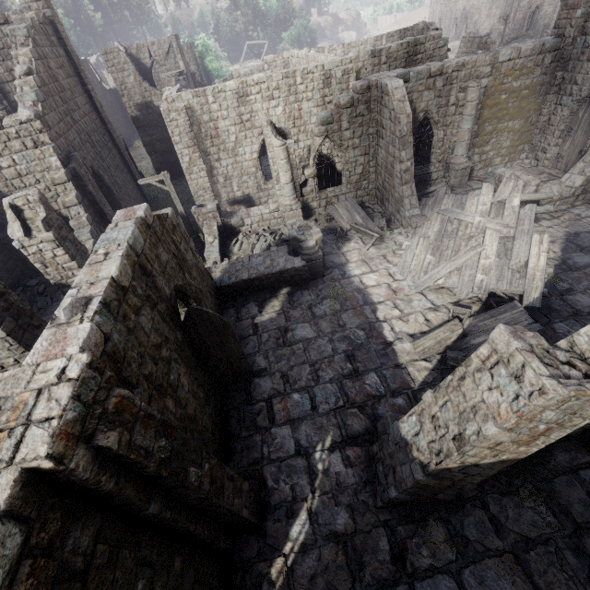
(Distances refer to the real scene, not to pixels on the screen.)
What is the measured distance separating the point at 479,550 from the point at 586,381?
4450 mm

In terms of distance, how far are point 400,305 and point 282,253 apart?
207 inches

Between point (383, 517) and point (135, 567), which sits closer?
point (135, 567)

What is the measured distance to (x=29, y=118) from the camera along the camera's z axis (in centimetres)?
1271

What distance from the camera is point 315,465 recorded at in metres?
7.79

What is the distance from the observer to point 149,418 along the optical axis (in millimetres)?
4176

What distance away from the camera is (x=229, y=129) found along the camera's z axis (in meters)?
17.2

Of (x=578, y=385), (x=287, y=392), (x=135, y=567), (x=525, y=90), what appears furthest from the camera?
(x=525, y=90)

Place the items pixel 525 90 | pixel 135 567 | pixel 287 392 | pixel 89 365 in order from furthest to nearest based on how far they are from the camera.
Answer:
pixel 525 90 → pixel 287 392 → pixel 135 567 → pixel 89 365

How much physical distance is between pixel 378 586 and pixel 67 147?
67.6ft

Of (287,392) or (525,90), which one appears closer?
(287,392)

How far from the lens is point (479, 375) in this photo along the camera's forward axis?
5.27m

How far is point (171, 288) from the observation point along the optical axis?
24.9 ft

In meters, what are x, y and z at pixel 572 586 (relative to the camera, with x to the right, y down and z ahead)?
(5.27, 5.56, 5.62)

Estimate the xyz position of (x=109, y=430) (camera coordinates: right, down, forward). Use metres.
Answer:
(-2.18, 1.59, 3.46)

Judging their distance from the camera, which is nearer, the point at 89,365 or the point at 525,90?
the point at 89,365

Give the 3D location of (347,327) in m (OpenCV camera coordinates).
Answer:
(1.94, 1.22, 11.02)

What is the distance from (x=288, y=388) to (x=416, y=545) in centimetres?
490

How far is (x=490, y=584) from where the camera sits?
19.0ft

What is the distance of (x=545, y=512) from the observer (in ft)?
21.1

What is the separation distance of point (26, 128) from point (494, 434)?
1960 centimetres

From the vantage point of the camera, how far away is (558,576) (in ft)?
18.8

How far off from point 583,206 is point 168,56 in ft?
117
